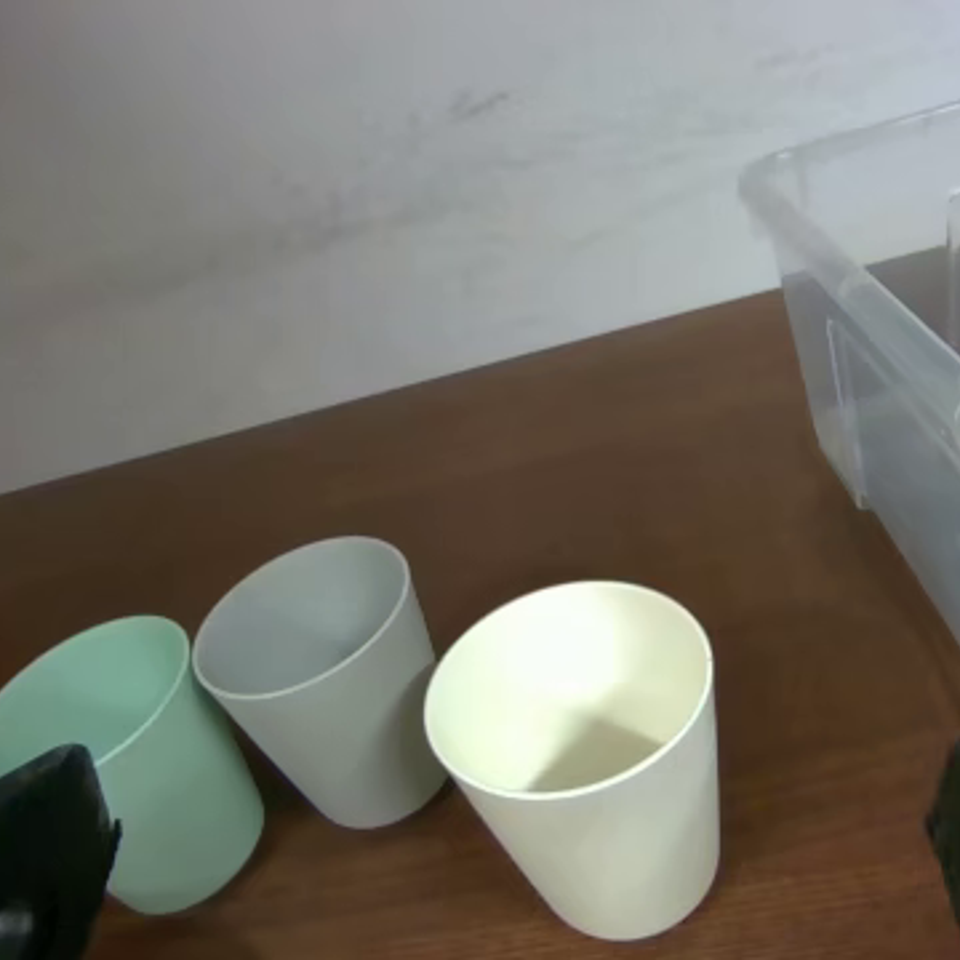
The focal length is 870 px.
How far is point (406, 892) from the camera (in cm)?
28.7
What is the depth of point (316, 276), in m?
0.601
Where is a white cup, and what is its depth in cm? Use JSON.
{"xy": [572, 721], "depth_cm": 27.5}
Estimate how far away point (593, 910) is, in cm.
23.9
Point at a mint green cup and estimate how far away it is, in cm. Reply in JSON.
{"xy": [105, 694], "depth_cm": 32.1}
